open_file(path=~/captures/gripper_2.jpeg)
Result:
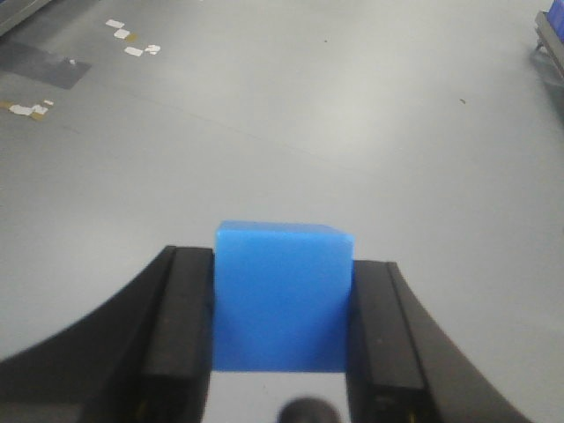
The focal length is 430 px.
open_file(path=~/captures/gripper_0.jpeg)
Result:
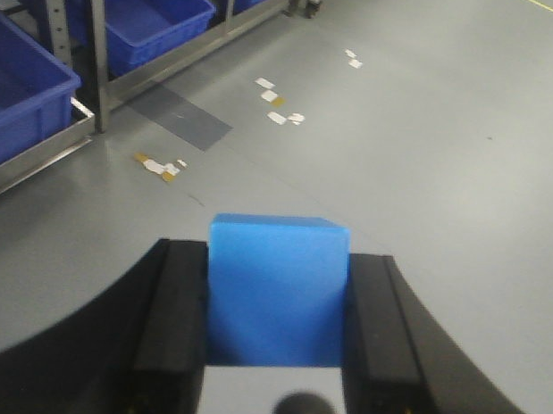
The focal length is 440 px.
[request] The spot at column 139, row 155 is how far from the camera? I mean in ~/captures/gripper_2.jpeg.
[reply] 138 cm.
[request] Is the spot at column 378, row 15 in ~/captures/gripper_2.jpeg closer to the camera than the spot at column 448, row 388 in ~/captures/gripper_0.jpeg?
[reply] No.
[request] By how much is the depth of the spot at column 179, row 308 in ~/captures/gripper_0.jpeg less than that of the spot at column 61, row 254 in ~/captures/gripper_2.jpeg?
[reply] 101 cm.
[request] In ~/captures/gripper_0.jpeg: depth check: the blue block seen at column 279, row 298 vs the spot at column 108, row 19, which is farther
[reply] The spot at column 108, row 19.
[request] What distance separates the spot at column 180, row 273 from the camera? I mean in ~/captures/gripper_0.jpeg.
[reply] 10 cm.
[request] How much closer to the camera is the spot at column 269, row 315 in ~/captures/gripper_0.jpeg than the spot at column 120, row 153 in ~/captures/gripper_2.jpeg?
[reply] 125 cm.
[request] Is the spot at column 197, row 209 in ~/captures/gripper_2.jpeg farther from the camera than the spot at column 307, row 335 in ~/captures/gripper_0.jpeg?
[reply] Yes.
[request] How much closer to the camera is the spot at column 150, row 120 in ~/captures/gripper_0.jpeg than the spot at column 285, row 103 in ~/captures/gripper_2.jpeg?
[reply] 25 cm.
